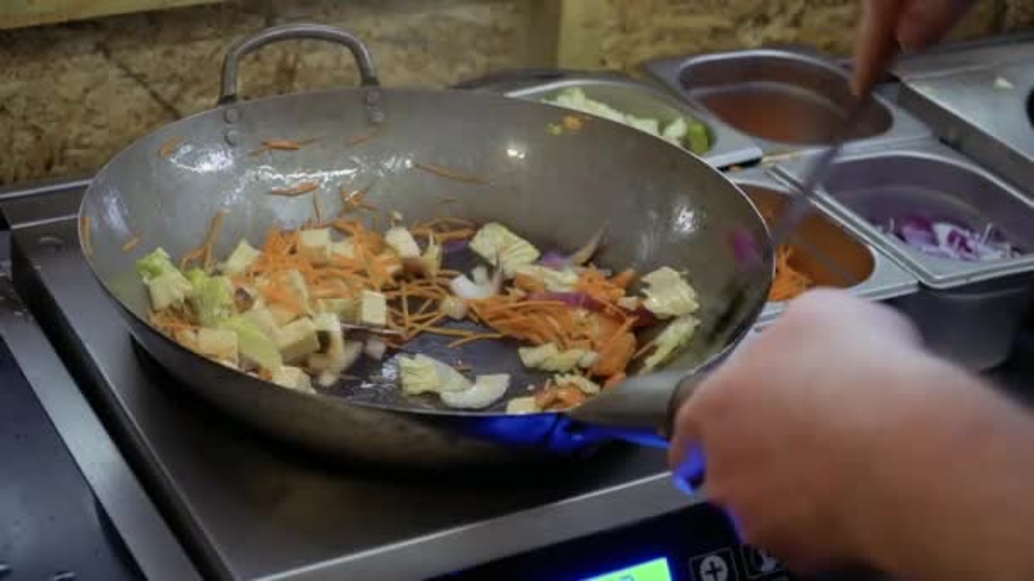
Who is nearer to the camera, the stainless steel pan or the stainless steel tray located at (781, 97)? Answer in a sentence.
In the comparison between the stainless steel pan and the stainless steel tray located at (781, 97), the closer to the camera is the stainless steel pan.
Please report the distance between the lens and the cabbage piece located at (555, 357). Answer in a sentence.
The depth of the cabbage piece located at (555, 357) is 96.9 cm.
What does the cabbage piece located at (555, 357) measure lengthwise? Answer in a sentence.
At full length, the cabbage piece located at (555, 357) measures close to 3.7 cm.
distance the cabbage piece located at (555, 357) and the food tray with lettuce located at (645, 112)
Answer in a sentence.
A string stretched from the cabbage piece located at (555, 357) to the food tray with lettuce located at (645, 112) would measure 27.4 cm.
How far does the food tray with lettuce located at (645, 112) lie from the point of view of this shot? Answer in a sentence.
The camera sees the food tray with lettuce located at (645, 112) at a depth of 119.8 cm.
